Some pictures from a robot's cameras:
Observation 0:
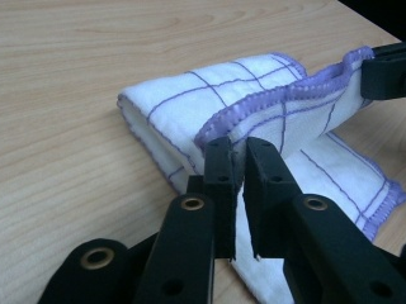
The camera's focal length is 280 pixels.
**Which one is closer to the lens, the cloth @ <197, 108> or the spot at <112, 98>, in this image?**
cloth @ <197, 108>

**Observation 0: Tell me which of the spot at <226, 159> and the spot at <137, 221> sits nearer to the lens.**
spot at <226, 159>

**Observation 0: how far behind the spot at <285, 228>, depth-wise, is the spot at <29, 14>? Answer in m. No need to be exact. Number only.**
0.15

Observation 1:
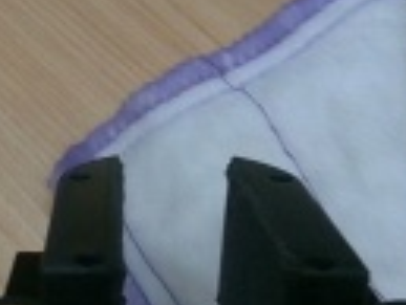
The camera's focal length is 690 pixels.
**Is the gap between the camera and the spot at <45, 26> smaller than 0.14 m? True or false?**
false

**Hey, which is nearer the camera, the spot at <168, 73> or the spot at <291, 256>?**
spot at <291, 256>

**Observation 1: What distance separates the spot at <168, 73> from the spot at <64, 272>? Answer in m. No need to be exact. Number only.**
0.12

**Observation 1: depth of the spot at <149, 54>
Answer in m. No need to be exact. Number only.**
0.20

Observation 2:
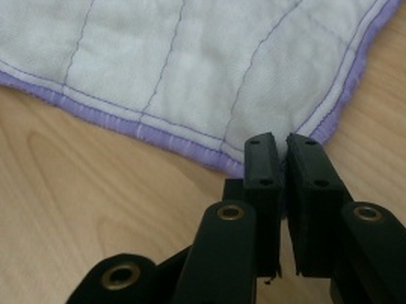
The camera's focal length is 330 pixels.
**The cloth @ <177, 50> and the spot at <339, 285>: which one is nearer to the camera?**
spot at <339, 285>

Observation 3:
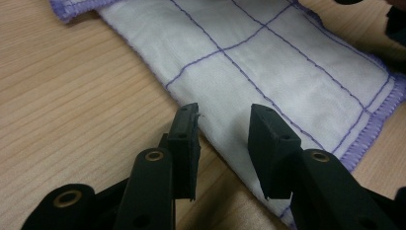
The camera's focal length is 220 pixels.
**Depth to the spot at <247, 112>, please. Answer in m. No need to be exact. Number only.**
0.12

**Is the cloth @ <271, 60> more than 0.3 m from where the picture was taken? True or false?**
false

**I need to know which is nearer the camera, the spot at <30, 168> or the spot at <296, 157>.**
spot at <296, 157>

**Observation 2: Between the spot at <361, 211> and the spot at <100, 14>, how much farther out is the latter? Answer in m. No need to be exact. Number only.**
0.11

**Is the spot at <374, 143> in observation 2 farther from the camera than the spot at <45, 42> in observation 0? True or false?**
false

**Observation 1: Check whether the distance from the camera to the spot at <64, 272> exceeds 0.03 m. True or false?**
true

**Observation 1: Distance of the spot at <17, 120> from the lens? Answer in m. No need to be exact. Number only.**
0.17

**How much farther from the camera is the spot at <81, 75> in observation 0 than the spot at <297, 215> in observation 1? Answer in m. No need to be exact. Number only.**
0.11

